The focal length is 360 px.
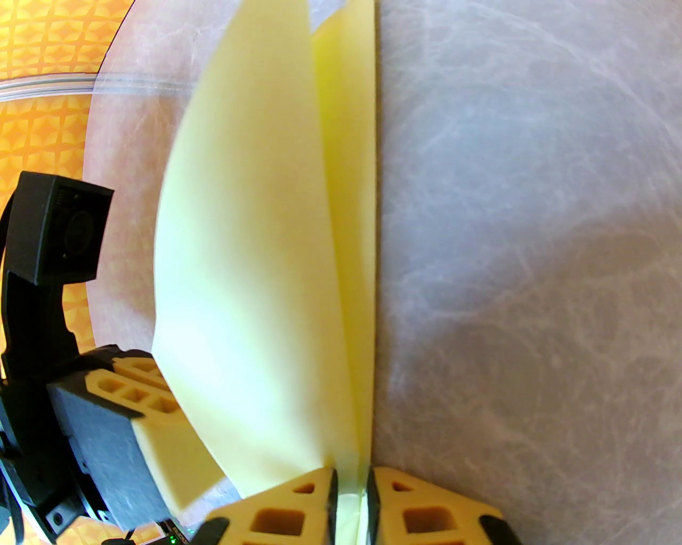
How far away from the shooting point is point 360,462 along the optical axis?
0.287 feet

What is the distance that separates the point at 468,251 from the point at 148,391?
109mm

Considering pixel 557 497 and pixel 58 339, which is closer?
pixel 557 497

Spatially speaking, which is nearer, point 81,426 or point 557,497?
point 557,497

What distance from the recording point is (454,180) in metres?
0.064

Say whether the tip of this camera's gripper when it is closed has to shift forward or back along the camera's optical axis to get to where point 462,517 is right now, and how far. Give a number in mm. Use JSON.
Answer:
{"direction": "back", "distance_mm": 29}

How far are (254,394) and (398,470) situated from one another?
0.139 feet

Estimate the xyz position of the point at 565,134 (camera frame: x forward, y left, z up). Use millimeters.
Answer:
(48, -38, 27)

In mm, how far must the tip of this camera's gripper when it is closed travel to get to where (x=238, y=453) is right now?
35

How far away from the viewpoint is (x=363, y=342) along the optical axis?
81 millimetres

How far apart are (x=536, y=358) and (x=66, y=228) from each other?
6.10 inches

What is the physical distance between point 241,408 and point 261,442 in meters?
0.012

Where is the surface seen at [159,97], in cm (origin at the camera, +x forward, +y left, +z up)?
(16.6, 11.1, 11.7)

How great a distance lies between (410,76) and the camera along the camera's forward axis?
2.59 inches

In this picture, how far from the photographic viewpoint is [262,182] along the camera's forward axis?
0.248 feet

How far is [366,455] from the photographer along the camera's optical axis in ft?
0.288

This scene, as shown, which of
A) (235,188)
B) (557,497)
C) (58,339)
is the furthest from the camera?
(58,339)

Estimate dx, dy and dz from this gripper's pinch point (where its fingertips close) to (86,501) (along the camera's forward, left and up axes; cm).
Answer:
(0.1, 10.5, -3.4)

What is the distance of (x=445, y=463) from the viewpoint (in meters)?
0.074

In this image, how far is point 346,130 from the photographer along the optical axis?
2.90 inches

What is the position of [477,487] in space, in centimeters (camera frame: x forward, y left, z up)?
(6.8, -3.0, -4.5)

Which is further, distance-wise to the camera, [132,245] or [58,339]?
[132,245]

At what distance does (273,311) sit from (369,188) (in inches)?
1.39

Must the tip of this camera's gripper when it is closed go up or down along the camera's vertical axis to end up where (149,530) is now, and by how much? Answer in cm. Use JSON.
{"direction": "down", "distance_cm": 30.1}

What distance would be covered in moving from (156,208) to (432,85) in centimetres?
16.5

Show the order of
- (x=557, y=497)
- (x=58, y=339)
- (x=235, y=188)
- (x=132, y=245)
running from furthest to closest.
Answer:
1. (x=132, y=245)
2. (x=58, y=339)
3. (x=235, y=188)
4. (x=557, y=497)

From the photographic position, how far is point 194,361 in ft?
0.304
